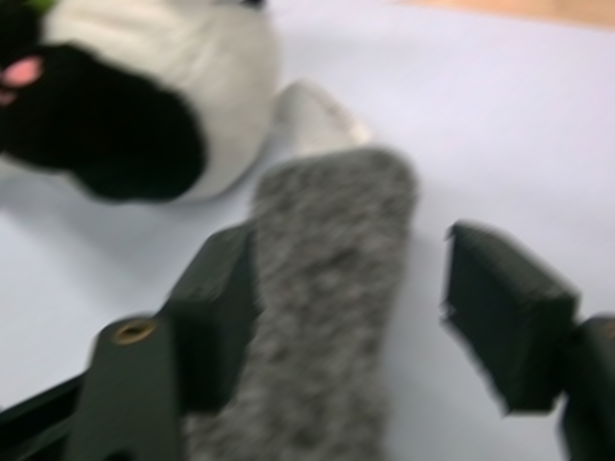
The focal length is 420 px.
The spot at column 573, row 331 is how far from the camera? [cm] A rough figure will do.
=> I'd say 7 centimeters.
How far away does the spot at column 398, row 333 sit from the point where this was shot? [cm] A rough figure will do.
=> 17 centimeters, roughly.
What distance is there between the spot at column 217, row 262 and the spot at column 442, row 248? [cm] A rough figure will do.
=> It comes to 13 centimeters.
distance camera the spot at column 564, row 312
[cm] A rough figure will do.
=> Somewhere near 7 centimeters.
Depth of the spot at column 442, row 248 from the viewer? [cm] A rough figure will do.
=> That's 19 centimeters.
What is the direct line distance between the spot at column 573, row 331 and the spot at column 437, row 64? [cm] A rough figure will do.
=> ~23 centimeters
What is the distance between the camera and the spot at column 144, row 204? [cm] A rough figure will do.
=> Around 26 centimeters.
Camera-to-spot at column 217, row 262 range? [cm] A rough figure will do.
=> It's about 8 centimeters away.
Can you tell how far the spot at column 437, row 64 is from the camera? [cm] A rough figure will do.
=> Its depth is about 26 centimeters.
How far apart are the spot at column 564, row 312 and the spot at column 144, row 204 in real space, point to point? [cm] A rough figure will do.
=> It's about 24 centimeters.
